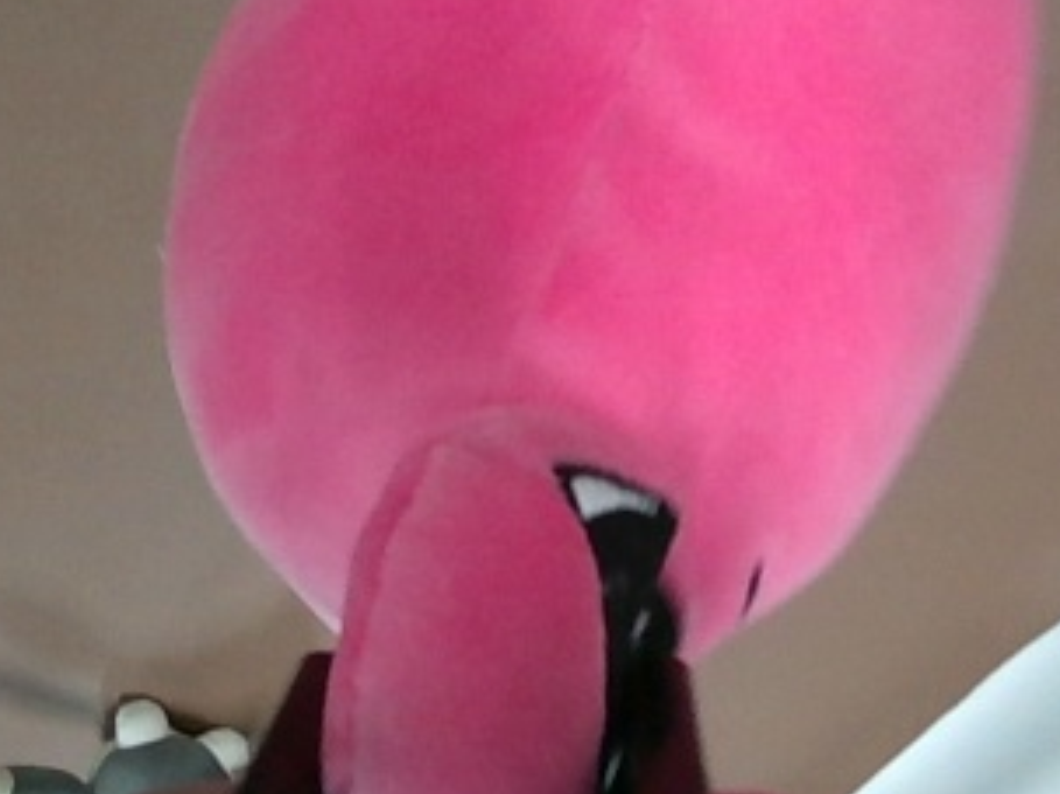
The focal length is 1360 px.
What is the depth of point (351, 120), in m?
0.185
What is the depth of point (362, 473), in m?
0.173
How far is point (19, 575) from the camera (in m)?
0.971
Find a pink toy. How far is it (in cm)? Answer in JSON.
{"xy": [610, 124], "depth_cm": 17.4}
